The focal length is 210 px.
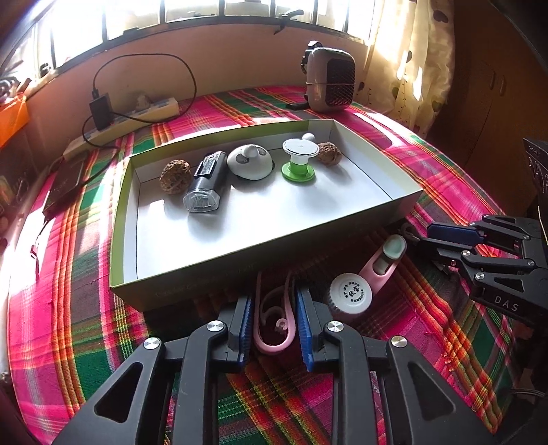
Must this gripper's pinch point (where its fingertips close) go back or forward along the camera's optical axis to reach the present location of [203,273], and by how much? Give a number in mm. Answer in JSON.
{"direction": "back", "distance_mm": 26}

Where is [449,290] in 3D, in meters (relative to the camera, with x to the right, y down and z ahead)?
(0.150, 0.050, 0.129)

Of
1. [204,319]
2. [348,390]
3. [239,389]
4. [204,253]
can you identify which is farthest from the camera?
[204,253]

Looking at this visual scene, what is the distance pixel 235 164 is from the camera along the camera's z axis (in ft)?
0.61

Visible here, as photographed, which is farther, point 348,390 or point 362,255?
point 362,255

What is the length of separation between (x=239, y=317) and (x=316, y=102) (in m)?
0.38

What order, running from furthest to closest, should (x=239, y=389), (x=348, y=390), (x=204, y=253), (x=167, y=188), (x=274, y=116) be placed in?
(x=274, y=116)
(x=167, y=188)
(x=204, y=253)
(x=239, y=389)
(x=348, y=390)

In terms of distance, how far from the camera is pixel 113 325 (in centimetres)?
10.3

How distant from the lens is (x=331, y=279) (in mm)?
137

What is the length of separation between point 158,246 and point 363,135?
1.076 feet

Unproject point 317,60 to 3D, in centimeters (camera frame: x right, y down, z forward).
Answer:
(7.4, -29.4, 26.6)

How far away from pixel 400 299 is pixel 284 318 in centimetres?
8.7

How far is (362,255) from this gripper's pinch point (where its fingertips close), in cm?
7.3

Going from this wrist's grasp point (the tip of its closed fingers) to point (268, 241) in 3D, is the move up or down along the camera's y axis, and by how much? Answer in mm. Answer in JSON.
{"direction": "up", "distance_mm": 30}

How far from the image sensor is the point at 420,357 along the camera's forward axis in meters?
0.05

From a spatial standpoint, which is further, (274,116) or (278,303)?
(274,116)

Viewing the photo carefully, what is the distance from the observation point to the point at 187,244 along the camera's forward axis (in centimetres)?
14.6

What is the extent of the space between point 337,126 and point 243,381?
0.27 metres

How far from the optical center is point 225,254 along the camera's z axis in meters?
0.10

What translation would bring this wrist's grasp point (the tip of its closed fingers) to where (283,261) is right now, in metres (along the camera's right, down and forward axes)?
(0.006, -0.016, 0.001)

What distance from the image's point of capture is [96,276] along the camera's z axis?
0.403 feet

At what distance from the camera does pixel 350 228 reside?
0.14m

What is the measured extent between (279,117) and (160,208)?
25.5cm

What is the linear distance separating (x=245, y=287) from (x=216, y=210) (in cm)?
8.2

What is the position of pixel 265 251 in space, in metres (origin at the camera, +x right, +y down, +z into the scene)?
(-0.004, 0.010, 0.113)

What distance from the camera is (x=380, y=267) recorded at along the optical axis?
12.3cm

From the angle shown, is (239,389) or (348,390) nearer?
(348,390)
